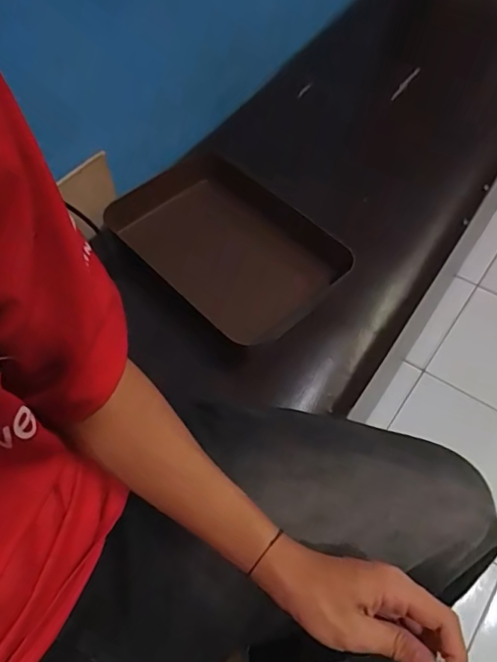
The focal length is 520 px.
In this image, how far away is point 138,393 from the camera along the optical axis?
0.392 m

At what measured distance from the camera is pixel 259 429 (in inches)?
17.77

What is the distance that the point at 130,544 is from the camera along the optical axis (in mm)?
389

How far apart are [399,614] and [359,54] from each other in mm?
1256

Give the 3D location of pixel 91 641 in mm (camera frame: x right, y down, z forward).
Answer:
(-109, 215, 350)

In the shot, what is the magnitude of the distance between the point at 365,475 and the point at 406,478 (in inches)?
1.42

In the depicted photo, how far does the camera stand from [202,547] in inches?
15.85

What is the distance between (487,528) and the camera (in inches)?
18.40

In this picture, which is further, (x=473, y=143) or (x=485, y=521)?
(x=473, y=143)

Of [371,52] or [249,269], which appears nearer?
[249,269]

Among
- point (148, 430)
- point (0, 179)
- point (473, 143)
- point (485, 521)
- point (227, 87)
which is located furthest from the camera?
point (227, 87)

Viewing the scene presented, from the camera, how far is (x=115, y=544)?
15.14 inches

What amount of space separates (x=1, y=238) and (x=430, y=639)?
14.40 inches

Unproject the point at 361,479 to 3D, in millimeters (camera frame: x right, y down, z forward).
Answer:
(95, 125, 439)

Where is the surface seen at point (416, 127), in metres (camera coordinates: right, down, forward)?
(0.416, -0.502, 1.339)

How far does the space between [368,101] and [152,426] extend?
47.48 inches

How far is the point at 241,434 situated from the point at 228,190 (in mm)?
363

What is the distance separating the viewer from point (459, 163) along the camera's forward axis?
1.386m

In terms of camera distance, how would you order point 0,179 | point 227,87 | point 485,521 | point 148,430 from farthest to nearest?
1. point 227,87
2. point 485,521
3. point 148,430
4. point 0,179

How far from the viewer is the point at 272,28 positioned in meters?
1.327

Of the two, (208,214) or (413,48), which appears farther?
(413,48)

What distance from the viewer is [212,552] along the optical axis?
403mm

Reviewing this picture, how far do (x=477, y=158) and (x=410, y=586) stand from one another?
125.5 cm
